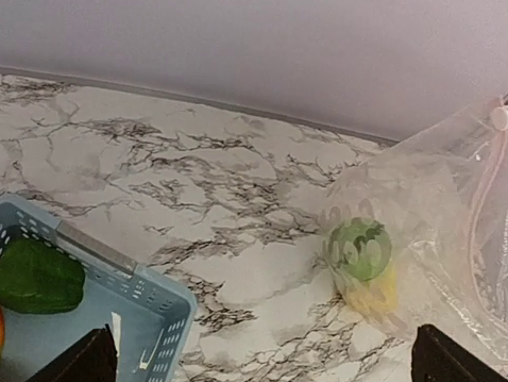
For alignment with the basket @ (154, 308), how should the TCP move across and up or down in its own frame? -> 11.0cm left, then 18.9cm down
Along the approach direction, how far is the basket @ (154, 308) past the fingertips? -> 18.6cm
